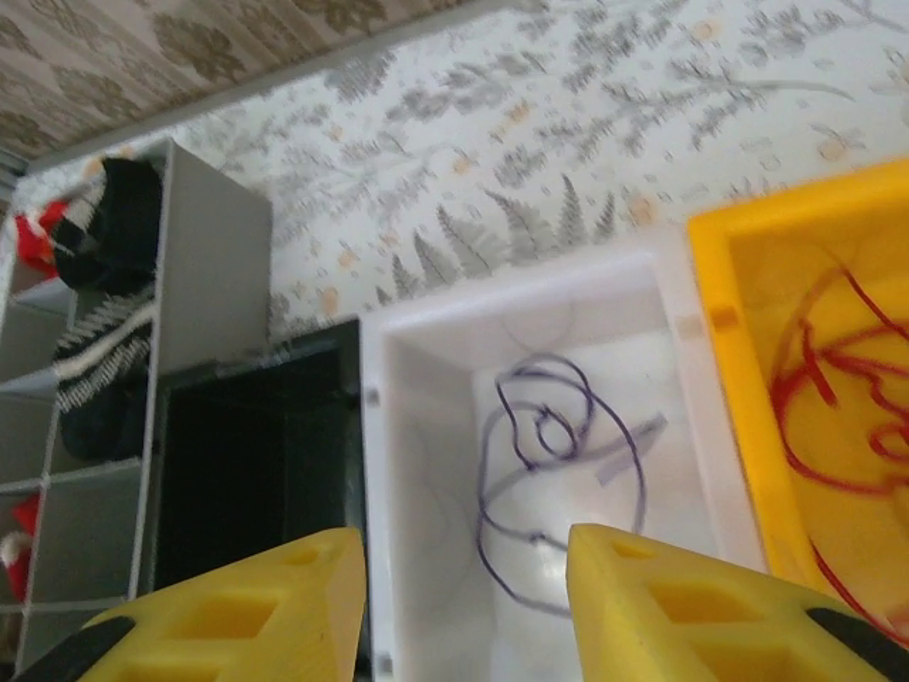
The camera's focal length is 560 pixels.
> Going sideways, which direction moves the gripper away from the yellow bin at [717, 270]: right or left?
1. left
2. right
1
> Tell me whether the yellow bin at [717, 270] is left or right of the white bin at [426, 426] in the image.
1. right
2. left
1
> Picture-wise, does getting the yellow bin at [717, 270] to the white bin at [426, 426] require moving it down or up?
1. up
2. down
2
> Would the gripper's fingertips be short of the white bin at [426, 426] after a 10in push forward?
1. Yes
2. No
2
